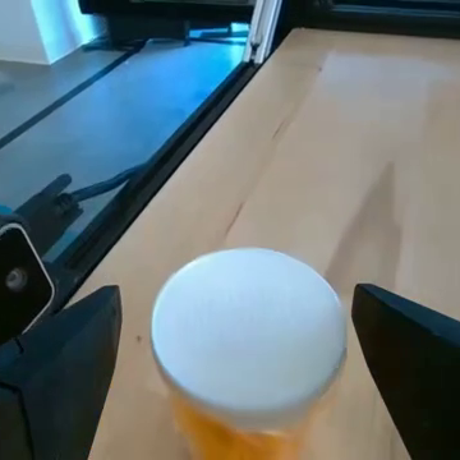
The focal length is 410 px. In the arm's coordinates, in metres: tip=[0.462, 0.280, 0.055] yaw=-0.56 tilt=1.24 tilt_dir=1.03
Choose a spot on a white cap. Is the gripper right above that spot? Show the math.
White cap: pixel (248, 331)
Where the gripper would land: (242, 300)
Error right in the picture ≈ 0.000 m
Error up in the picture ≈ -0.014 m
Picture right, in the arm's axes = (cos(yaw), sin(yaw)) = (cos(-0.56), sin(-0.56)) = (0.847, -0.531)
Picture up, in the arm's axes = (-sin(yaw), cos(yaw)) = (0.531, 0.847)
Move = error right × picture right + error up × picture up = 0.000 × (0.847, -0.531) + (-0.014) × (0.531, 0.847) = (-0.007, -0.012) m
Target = tip + move = (0.462, 0.280) + (-0.007, -0.012) = (0.455, 0.268) m
Length of the move = √((-0.007)² + (-0.012)²) = 0.014 m
Lined up (within 0.02 m)? 0.014 < 0.02, so yes
